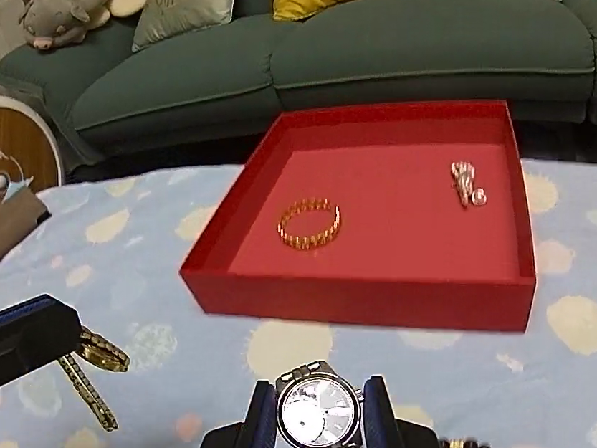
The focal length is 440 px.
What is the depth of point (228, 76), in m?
0.950
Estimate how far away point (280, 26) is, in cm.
102.7
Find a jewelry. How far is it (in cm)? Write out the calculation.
Position in the image: (302, 243)
Edge pixels: (278, 232), (340, 215)
Span in the image = sqrt((340 - 278)**2 + (232 - 215)**2) = 64 px
Real span ~ 5.6 cm
Depth = focal length * real span / span in the image = 440 * 5.6 / 64 = 38.5 cm
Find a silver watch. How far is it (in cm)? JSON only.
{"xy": [318, 405], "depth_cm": 12.1}
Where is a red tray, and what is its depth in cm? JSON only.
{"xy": [418, 259], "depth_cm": 32.9}
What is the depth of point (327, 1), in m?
1.036
